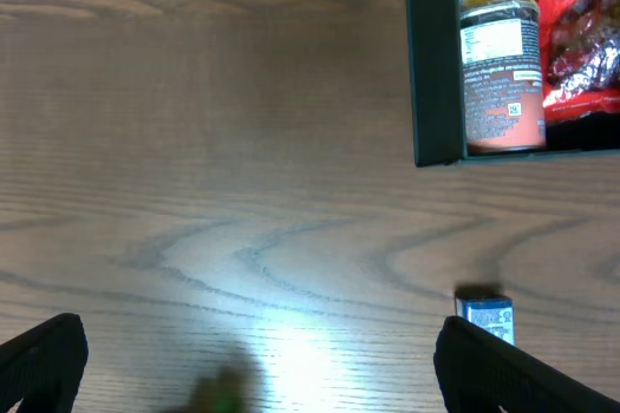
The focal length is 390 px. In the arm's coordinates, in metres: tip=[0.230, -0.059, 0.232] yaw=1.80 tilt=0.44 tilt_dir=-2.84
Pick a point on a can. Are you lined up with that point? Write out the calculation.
Can: at (504, 113)
Where the gripper would land: (264, 232)
Error right in the image ~ 0.165 m
Error up in the image ~ 0.091 m
Image right, in the arm's axes = (cos(yaw), sin(yaw)) = (cos(1.80), sin(1.80)) = (-0.227, 0.974)
Image up, in the arm's axes = (-sin(yaw), cos(yaw)) = (-0.974, -0.227)
Move = error right * image right + error up * image up = 0.165 * (-0.227, 0.974) + 0.091 * (-0.974, -0.227) = (-0.126, 0.140) m
Goal = tip + move = (0.230, -0.059) + (-0.126, 0.140) = (0.104, 0.081) m
Distance to move = sqrt((-0.126)**2 + 0.140**2) = 0.188 m
Lined up (within 0.02 m)? 0.188 >= 0.02, so no
